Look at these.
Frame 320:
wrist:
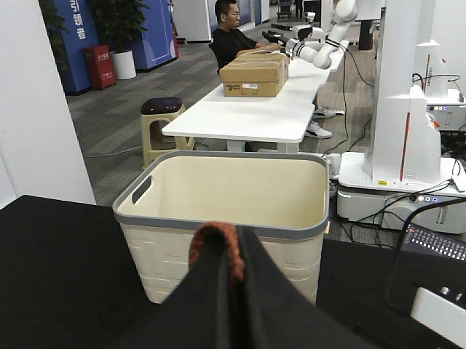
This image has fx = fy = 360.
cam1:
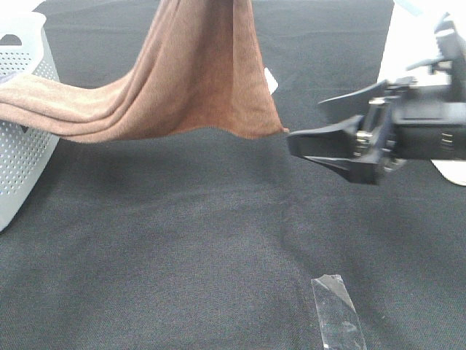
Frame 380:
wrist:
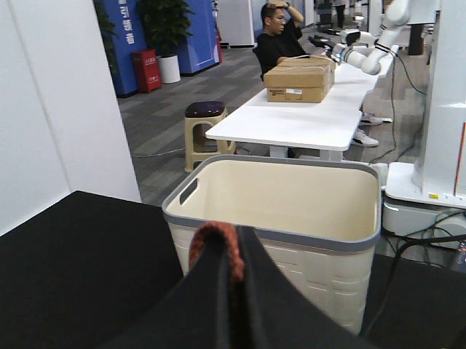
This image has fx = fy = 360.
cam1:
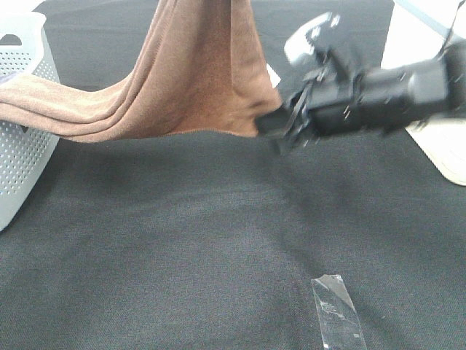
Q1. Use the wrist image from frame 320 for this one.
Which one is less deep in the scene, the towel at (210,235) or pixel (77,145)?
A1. It's the towel at (210,235).

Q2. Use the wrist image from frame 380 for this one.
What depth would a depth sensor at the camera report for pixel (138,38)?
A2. 5.90m or so.

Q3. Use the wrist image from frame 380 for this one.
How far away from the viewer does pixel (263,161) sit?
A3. 0.78m from the camera.

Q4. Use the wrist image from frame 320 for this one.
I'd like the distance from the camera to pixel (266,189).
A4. I'd estimate 0.74m.

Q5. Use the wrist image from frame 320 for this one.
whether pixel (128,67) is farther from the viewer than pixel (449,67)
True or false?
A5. true

